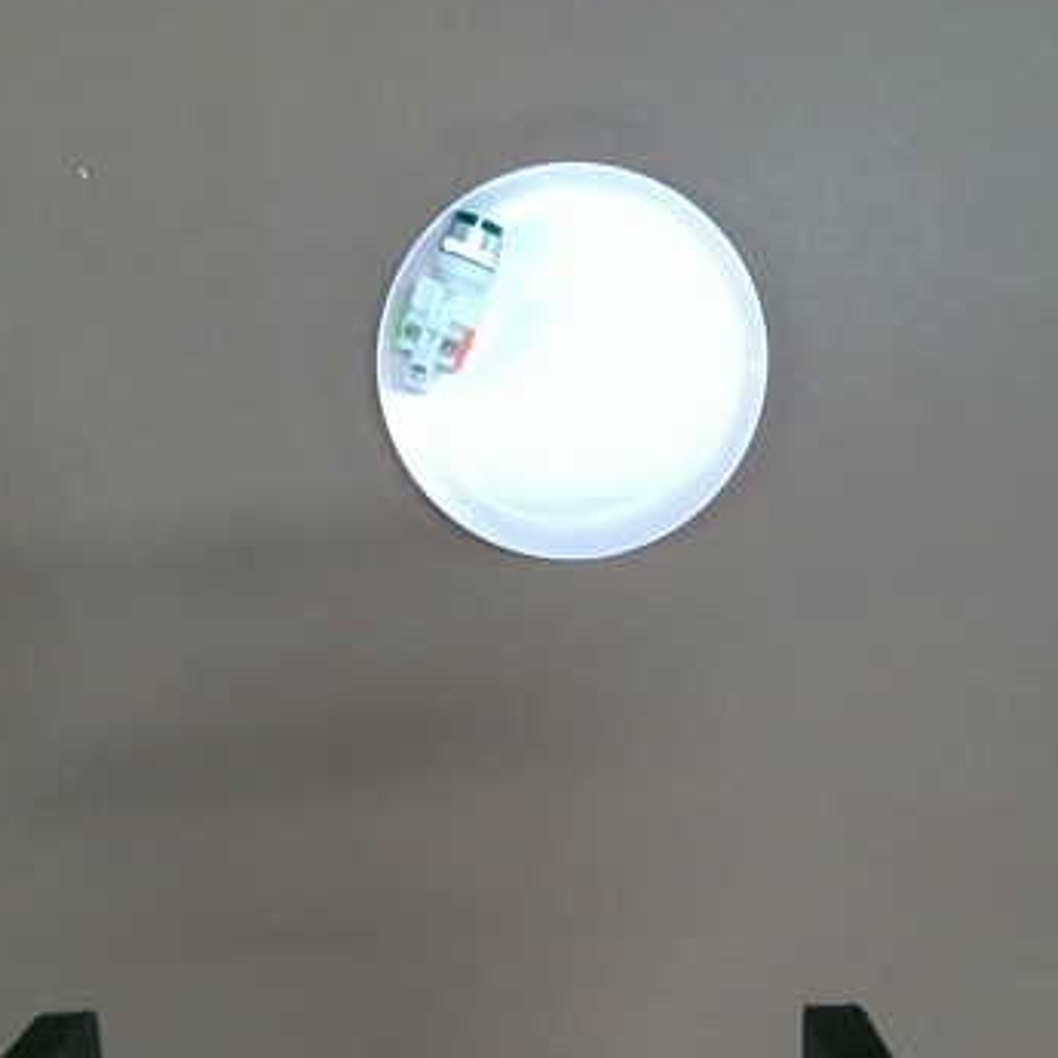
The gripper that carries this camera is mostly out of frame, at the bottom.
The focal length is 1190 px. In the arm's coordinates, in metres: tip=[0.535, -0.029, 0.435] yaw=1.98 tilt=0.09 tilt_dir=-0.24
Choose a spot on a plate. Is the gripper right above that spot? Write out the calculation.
Plate: at (602, 403)
Where the gripper would land: (548, 557)
Offset right in the picture ≈ 0.026 m
Offset up in the picture ≈ 0.075 m
Picture right, in the arm's axes = (cos(yaw), sin(yaw)) = (cos(1.98), sin(1.98)) = (-0.398, 0.917)
Picture up, in the arm's axes = (-sin(yaw), cos(yaw)) = (-0.917, -0.398)
Move = offset right · picture right + offset up · picture up = 0.026 · (-0.398, 0.917) + 0.075 · (-0.917, -0.398) = (-0.079, -0.006) m
New position = tip + move = (0.535, -0.029) + (-0.079, -0.006) = (0.456, -0.035) m
Distance to move = √((-0.079)² + (-0.006)²) = 0.079 m
Lined up (within 0.02 m)? 0.079 ≥ 0.02, so no
